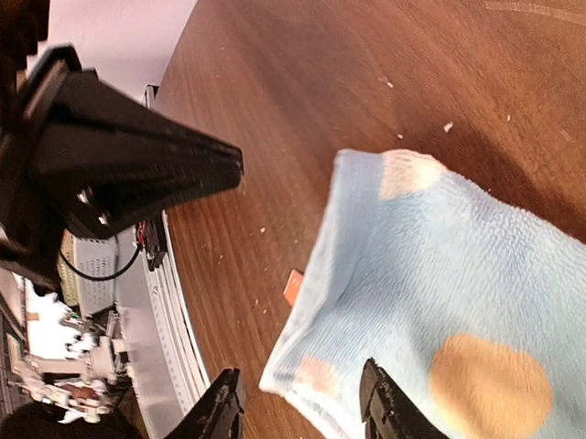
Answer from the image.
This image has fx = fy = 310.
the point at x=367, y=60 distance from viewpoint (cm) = 13.1
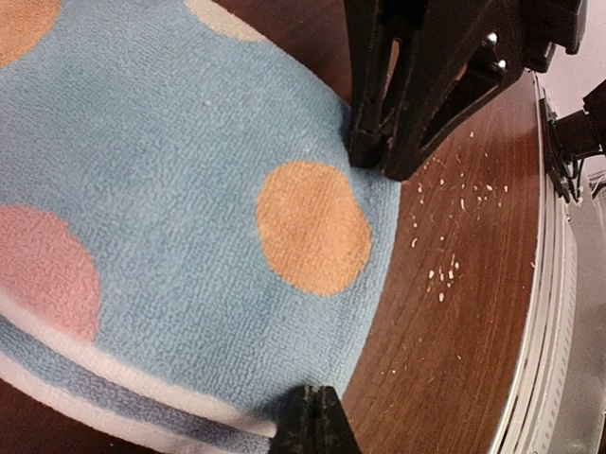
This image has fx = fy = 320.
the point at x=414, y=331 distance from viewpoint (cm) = 13.3
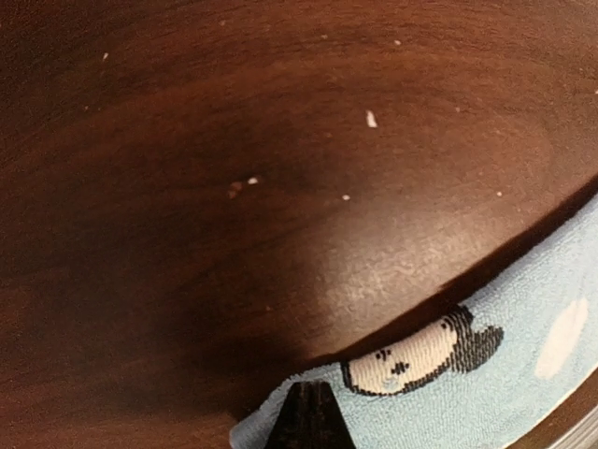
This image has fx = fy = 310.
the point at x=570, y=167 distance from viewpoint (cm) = 9.6
